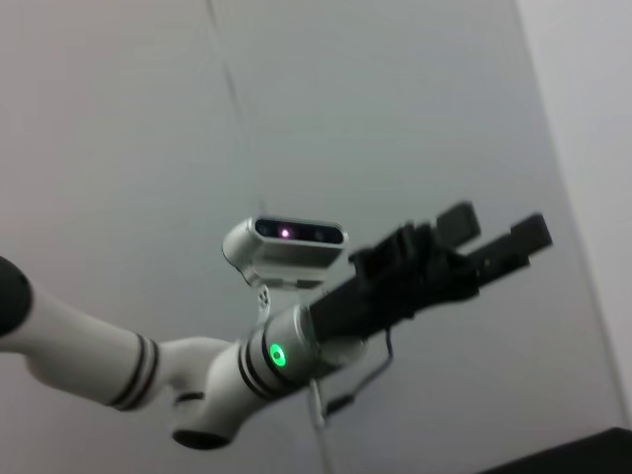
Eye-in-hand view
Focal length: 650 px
- measured depth of point [4, 427] (cm): 66.1
- measured depth of point [167, 447] (cm): 68.9
- measured depth of point [475, 146] (cm): 80.1
- measured depth of point [287, 48] (cm): 76.6
- measured depth of point [487, 106] (cm): 81.0
